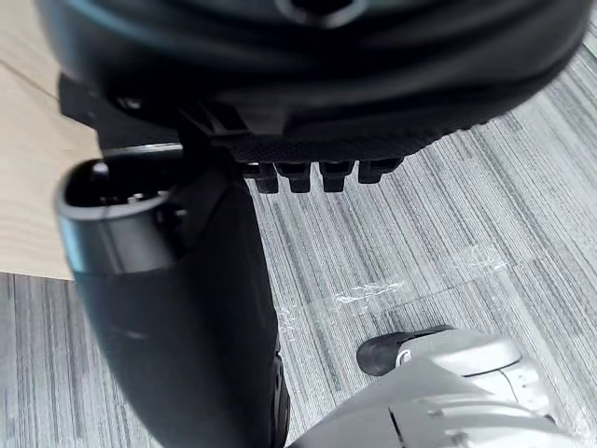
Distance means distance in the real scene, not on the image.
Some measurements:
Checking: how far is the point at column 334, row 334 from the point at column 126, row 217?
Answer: Best guess: 56 cm.
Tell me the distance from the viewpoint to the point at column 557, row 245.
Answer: Close to 50 cm.
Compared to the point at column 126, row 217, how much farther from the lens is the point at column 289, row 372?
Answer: Around 51 cm deeper.
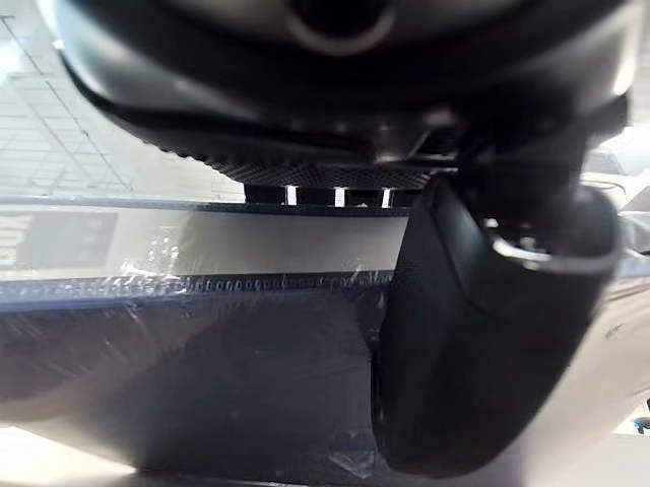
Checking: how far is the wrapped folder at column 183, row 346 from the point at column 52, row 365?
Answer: Best guess: 4 cm.
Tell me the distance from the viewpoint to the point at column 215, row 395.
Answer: Close to 11 cm.
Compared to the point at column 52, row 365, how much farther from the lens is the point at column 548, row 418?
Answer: Around 5 cm deeper.
